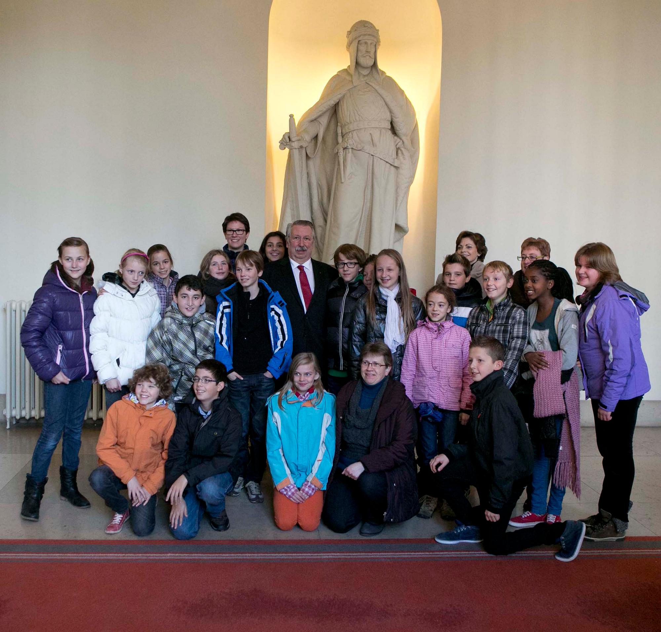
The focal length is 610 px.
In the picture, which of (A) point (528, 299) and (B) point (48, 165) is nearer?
(A) point (528, 299)

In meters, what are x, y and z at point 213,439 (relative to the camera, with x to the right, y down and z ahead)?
(-0.52, 0.55, 2.72)

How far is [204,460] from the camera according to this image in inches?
108

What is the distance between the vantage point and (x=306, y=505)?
9.02 ft

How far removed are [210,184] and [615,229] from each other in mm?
3128

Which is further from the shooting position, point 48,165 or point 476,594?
point 48,165

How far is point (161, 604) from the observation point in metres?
2.09

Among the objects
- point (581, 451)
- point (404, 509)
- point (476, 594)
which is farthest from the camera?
point (581, 451)

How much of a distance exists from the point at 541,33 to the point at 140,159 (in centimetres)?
320

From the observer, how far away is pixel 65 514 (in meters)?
2.86

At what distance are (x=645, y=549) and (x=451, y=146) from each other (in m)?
3.17

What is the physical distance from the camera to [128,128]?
4.49m

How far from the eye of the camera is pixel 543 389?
8.96 ft

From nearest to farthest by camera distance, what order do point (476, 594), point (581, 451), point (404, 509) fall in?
1. point (476, 594)
2. point (404, 509)
3. point (581, 451)

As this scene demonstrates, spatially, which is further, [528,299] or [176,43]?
[176,43]

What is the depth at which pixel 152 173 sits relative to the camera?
4.53 m

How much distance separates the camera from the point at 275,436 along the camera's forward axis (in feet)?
9.27

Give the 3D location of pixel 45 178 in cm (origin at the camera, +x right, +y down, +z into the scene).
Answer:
(-207, -100, 443)

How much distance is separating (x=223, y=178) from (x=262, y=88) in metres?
0.75

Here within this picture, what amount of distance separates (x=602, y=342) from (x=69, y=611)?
7.63 ft

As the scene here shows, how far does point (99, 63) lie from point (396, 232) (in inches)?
100

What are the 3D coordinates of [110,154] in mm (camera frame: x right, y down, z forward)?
(-1617, -1183, 4480)

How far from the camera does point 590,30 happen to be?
15.3ft
